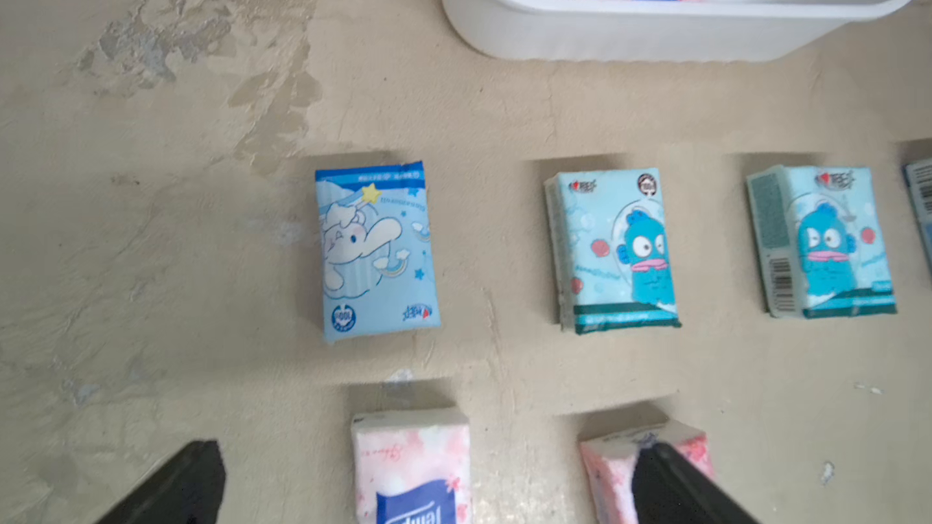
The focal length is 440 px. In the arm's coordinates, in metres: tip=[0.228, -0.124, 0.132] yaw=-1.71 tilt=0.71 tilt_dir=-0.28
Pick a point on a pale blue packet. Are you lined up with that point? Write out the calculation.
Pale blue packet: at (380, 297)
Where the gripper would land, going straight down: (403, 388)
Gap right in the picture ≈ -0.012 m
Gap up in the picture ≈ 0.039 m
Picture right, in the arm's axes = (cos(yaw), sin(yaw)) = (cos(-1.71), sin(-1.71)) = (-0.139, -0.990)
Picture up, in the arm's axes = (-sin(yaw), cos(yaw)) = (0.990, -0.139)
Move = gap right × picture right + gap up × picture up = -0.012 × (-0.139, -0.990) + 0.039 × (0.990, -0.139) = (0.040, 0.006) m
New position = tip + move = (0.228, -0.124) + (0.040, 0.006) = (0.268, -0.118) m
Distance to move = √(0.040² + 0.006²) = 0.040 m
Lined up (within 0.02 m)? 0.040 ≥ 0.02, so no
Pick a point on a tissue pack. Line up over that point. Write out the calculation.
Tissue pack: at (812, 205)
Where the gripper would land, going straight down: (403, 388)
Gap right in the picture ≈ 0.201 m
Gap up in the picture ≈ 0.082 m
Picture right, in the arm's axes = (cos(yaw), sin(yaw)) = (cos(-1.71), sin(-1.71)) = (-0.139, -0.990)
Picture up, in the arm's axes = (-sin(yaw), cos(yaw)) = (0.990, -0.139)
Move = gap right × picture right + gap up × picture up = 0.201 × (-0.139, -0.990) + 0.082 × (0.990, -0.139) = (0.053, -0.210) m
New position = tip + move = (0.228, -0.124) + (0.053, -0.210) = (0.281, -0.334) m
Distance to move = √(0.053² + (-0.210)²) = 0.217 m
Lined up to begin with (within 0.02 m)? 0.217 ≥ 0.02, so no
